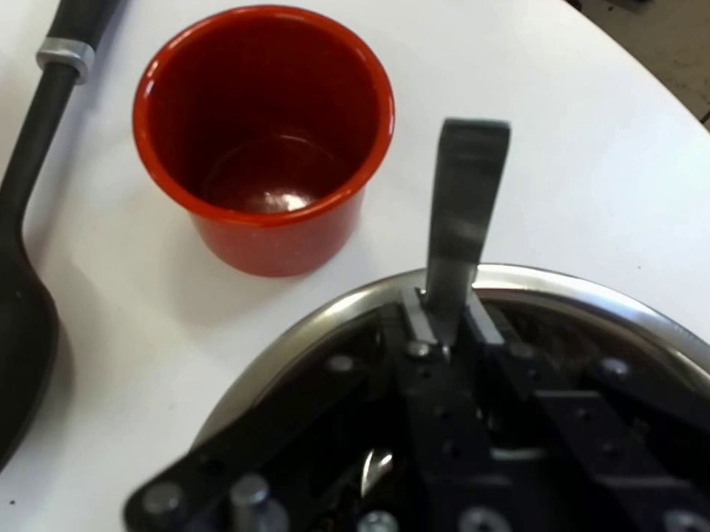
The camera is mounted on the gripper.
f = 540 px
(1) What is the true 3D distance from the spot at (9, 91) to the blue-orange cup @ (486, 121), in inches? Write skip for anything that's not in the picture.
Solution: skip
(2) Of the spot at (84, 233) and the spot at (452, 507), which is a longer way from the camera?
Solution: spot at (84, 233)
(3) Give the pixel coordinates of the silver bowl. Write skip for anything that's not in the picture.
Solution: (527, 280)
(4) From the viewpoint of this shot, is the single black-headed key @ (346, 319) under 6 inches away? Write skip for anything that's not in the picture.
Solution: skip
